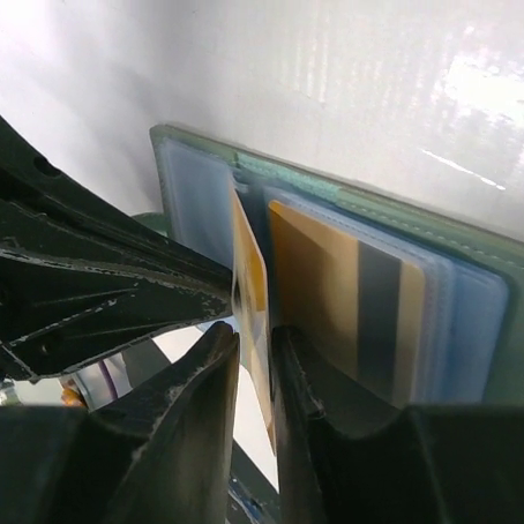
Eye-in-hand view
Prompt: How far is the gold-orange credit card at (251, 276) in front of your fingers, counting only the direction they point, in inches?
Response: 0.3 inches

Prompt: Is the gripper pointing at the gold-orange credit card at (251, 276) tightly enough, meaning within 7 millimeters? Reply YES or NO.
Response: NO

